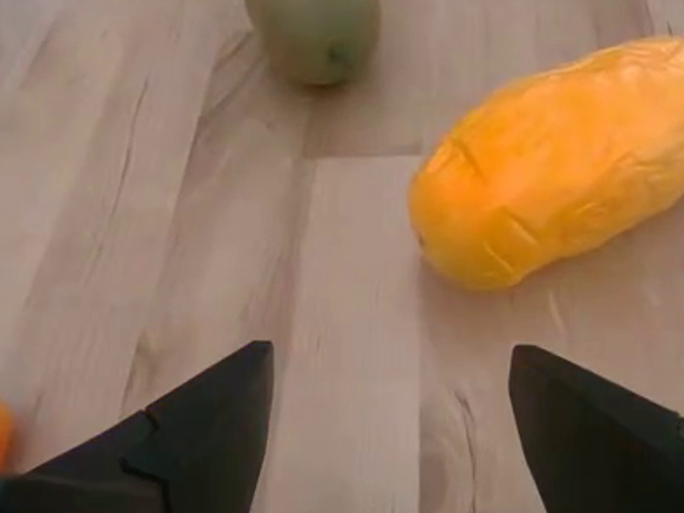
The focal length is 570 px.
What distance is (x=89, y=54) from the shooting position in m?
0.27

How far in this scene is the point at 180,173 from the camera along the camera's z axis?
0.22 metres

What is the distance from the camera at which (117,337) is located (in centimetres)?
18.7

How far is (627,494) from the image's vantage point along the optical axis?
0.07 metres

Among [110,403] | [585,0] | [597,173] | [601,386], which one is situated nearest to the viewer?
[601,386]

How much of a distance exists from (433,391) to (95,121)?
0.18 m

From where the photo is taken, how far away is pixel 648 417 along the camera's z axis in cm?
7.3

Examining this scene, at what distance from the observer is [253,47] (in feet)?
0.85

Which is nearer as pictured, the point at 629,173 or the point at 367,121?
the point at 629,173

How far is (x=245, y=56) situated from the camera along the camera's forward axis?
0.26 m

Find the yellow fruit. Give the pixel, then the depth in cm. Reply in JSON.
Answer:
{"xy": [576, 157], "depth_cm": 14.5}

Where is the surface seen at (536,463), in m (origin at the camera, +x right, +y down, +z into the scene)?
(0.033, 0.035, 0.093)

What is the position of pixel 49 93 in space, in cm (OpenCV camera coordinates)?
(-13.3, -7.4, 25.9)

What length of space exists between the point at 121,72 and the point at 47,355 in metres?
0.14

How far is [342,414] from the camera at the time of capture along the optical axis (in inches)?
6.48

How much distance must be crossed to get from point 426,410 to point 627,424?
0.315 feet

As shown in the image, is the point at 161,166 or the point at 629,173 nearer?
the point at 629,173

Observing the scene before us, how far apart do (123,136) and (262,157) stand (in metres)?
0.06
